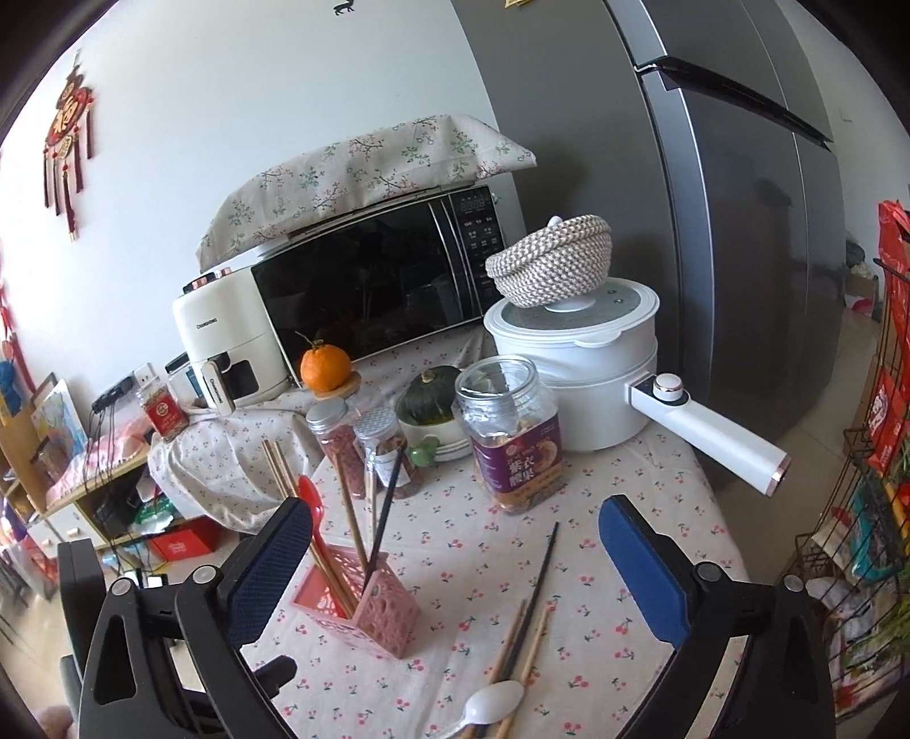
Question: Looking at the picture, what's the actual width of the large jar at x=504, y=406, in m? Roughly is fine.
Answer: Edge to edge, the large jar at x=504, y=406 spans 0.09 m.

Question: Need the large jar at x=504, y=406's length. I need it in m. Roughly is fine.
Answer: Taking its longest dimension, the large jar at x=504, y=406 measures about 0.18 m.

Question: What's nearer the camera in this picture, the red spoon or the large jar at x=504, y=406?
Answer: Of the red spoon and the large jar at x=504, y=406, the one in front from the camera's view is the red spoon.

